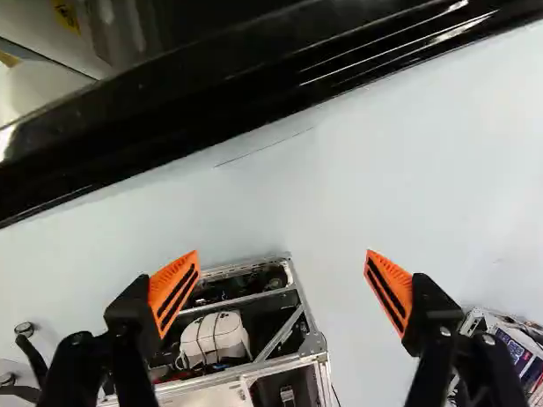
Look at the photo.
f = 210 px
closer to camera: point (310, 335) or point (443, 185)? point (310, 335)
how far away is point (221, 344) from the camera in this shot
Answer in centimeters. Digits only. 53.7
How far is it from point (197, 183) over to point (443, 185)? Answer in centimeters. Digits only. 112.1
